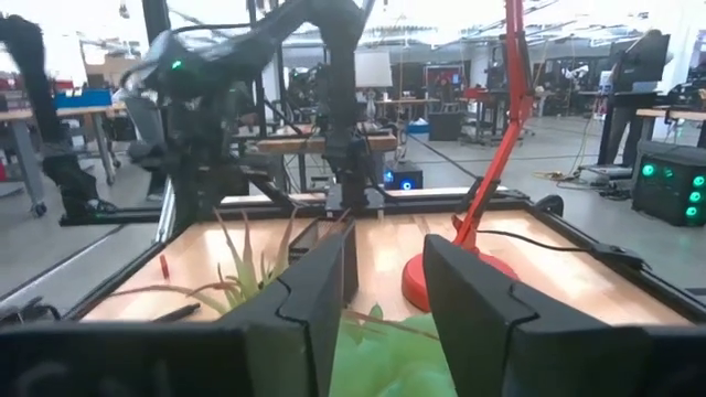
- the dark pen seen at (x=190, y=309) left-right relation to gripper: Left
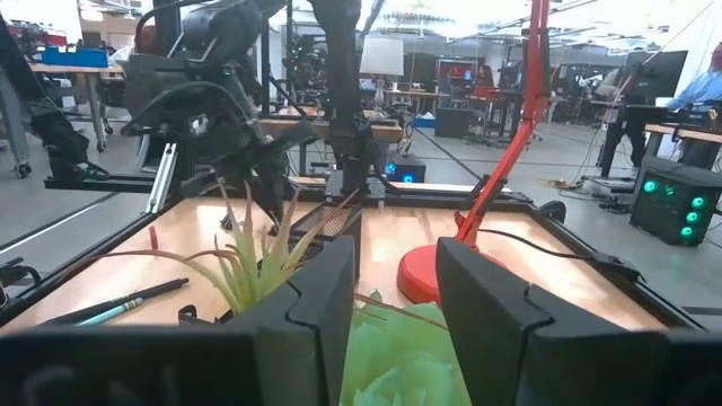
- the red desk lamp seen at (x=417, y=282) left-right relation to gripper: Right
